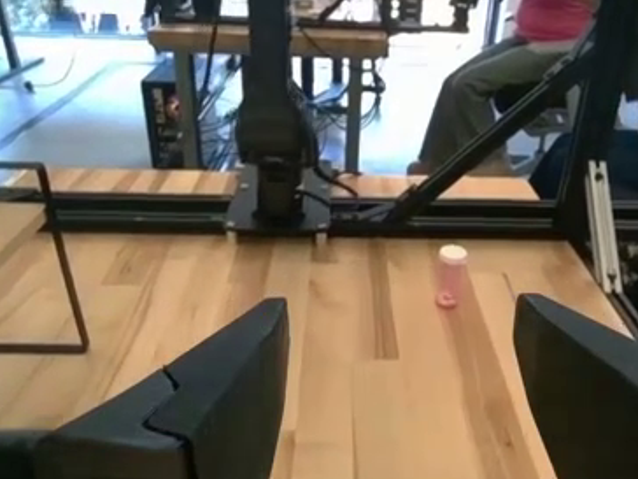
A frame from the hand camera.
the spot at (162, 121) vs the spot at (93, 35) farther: spot at (93, 35)
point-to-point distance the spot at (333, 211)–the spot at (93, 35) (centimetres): 419.8
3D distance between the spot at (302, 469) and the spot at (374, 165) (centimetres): 241.6
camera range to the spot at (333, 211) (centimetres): 72.8
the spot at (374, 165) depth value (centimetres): 275.9
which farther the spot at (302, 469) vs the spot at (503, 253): spot at (503, 253)
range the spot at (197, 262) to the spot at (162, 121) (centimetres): 215.9
